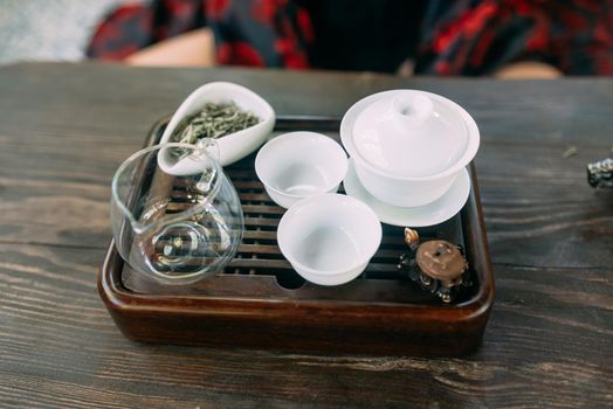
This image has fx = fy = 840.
Input: How broad is the clear glass pitcher at (176, 213)? Tell me briefly.
Output: Looks like 3.6 inches.
Input: What distance is the wooden tea tray at (298, 303) from the camera at? Tell me briefly.
Output: 22.0 inches, roughly.
Input: Wider than 6 inches? I mean the white tea scoop at (227, 141).
Output: No.
Input: Roughly how long would you say the white porcelain saucer at (412, 213) is? Tell me briefly.
Output: Around 3.3 inches long.
Input: Let's figure out how wide the white teacup at (329, 237) is. Answer in a sentence.
Output: I'd estimate 2.8 inches.
Input: Give me a length estimate for the wooden tea tray at (298, 303). Tell me briefly.
Output: About 10.5 inches, I think.
